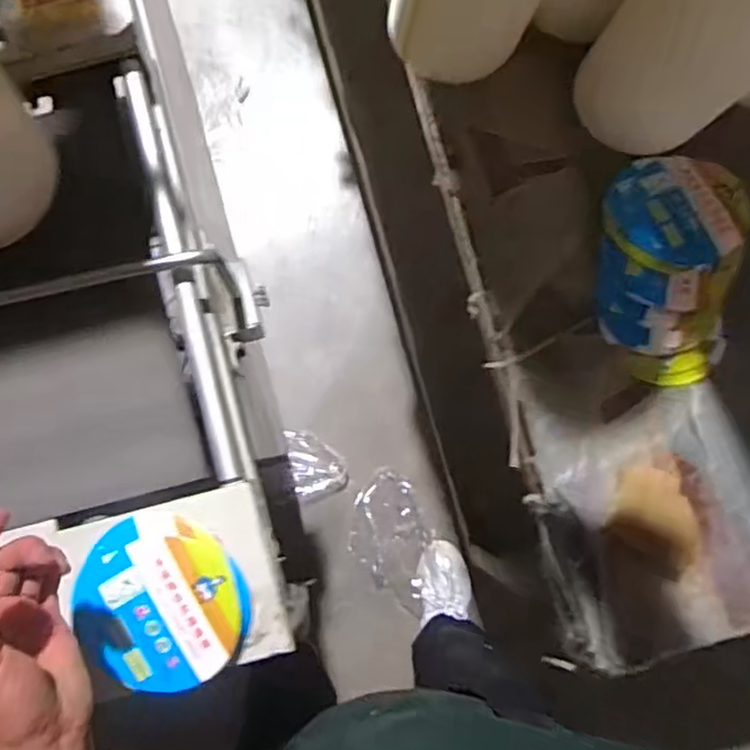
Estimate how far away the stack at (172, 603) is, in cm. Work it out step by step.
Endpoints: (70, 603), (251, 603)
Real size ≈ 13.6 cm
Apparent size = 251 - 70 = 181 px
Focal length ≈ 680 px
Depth = focal length * real size / apparent size = 680 * 13.6 / 181 = 51.1 cm
